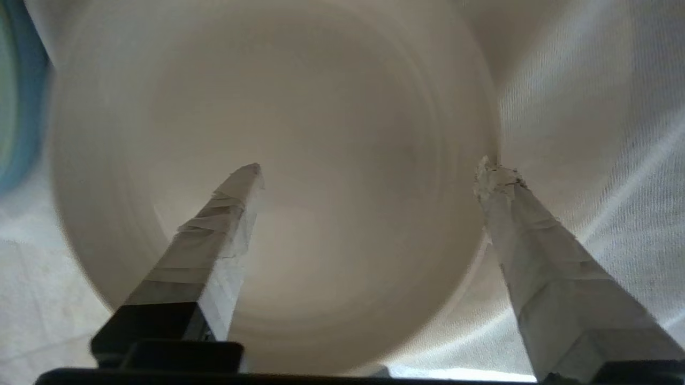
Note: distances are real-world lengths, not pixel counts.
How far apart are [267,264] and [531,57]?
5.67 inches

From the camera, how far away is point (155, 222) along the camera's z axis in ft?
0.60

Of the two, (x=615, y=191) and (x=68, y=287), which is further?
(x=68, y=287)

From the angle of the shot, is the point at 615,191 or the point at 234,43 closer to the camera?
the point at 615,191

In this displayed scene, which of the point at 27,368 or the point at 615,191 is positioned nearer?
the point at 615,191

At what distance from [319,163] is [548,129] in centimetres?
9.4

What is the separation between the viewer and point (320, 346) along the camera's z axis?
0.16 metres

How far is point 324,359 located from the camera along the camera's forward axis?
15.4 centimetres

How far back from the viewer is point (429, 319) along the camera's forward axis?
0.15 metres

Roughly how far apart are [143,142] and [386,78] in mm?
129

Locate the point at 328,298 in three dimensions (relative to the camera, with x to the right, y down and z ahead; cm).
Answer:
(-0.8, 4.9, 16.3)

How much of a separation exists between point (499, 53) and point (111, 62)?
0.18 metres

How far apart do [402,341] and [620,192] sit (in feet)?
0.34

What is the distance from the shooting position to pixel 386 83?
0.15 meters

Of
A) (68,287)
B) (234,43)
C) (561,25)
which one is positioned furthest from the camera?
(68,287)

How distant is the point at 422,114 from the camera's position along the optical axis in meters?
0.14

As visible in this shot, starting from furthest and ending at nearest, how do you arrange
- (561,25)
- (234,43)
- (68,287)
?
(68,287)
(234,43)
(561,25)

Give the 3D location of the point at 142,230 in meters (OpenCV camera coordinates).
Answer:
(-0.108, 0.019, 0.183)

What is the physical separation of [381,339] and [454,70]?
0.12 meters

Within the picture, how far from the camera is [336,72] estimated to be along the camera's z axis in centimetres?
15.0

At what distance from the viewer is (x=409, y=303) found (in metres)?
0.15

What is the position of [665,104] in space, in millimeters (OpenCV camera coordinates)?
(109, -31, 117)

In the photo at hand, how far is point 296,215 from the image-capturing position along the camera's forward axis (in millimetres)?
164
